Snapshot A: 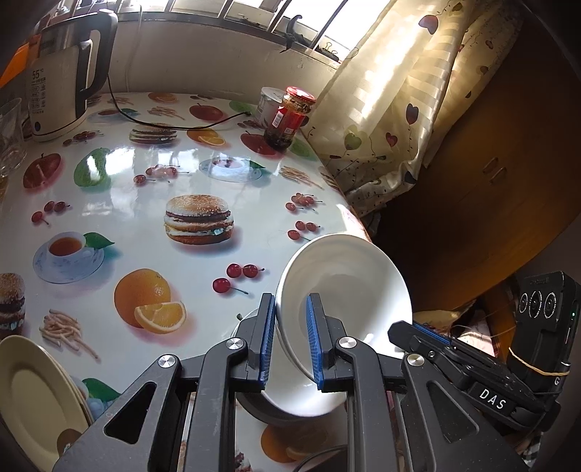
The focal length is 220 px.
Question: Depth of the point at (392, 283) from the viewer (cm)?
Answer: 16.9

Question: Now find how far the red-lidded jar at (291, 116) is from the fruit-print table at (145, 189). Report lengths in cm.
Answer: 30.3

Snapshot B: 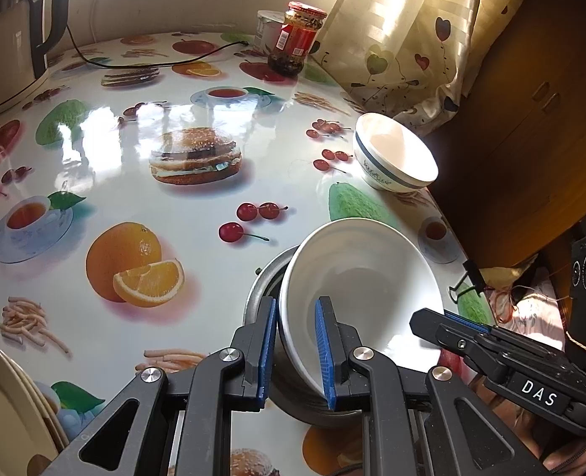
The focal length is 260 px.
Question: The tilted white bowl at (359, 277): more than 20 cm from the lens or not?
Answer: nope

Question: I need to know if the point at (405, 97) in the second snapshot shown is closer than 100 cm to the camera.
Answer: yep

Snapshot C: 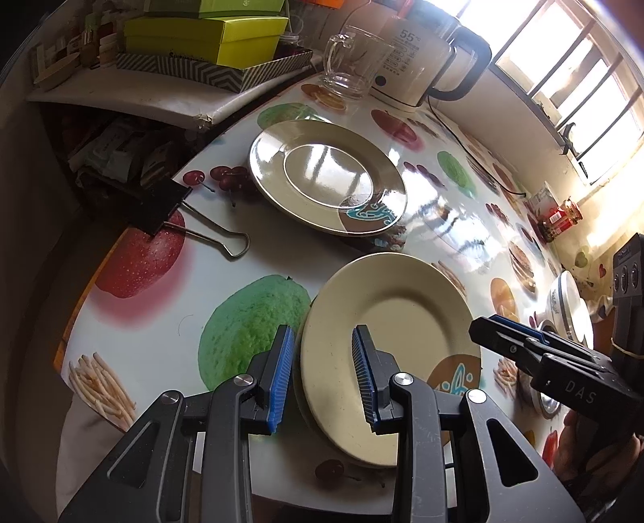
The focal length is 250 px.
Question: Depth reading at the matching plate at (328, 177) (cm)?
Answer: 21.1

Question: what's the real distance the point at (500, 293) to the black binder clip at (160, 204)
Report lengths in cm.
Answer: 36.8

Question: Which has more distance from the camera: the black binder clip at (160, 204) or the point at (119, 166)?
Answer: point at (119, 166)

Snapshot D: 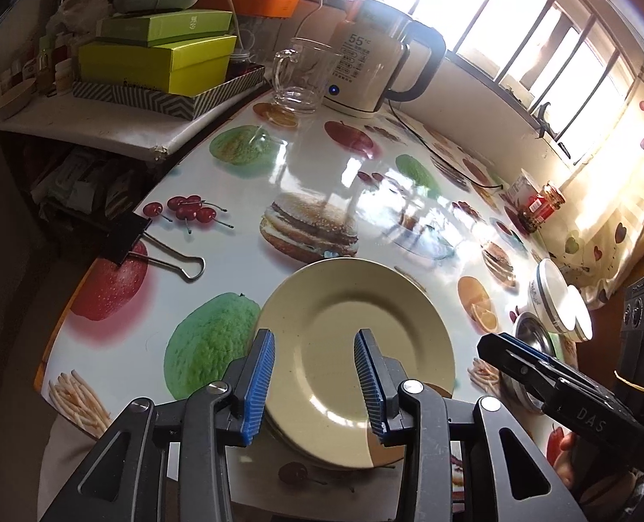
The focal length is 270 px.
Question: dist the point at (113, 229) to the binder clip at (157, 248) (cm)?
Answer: 4.9

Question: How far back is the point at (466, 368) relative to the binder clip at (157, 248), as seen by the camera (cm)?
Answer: 3.9

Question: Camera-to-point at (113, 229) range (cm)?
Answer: 17.5

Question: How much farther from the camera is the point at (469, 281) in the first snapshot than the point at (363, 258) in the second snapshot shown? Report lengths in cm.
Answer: 57.9

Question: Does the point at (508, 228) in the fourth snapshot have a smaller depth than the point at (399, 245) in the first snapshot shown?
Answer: yep

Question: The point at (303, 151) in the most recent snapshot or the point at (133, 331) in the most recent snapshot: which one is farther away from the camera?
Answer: point at (303, 151) in the most recent snapshot

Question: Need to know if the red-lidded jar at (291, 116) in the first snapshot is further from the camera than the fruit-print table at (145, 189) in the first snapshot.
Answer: yep

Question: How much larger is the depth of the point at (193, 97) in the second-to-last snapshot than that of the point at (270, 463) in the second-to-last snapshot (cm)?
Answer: 11.0

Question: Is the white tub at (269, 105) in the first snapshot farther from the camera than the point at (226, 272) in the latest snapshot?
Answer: yep

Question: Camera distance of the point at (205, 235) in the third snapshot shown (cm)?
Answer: 16.0

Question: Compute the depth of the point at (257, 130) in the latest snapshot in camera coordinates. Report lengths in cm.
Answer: 31.2

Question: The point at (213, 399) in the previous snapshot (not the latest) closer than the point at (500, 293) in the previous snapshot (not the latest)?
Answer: yep

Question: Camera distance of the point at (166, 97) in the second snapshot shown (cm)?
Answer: 26.5

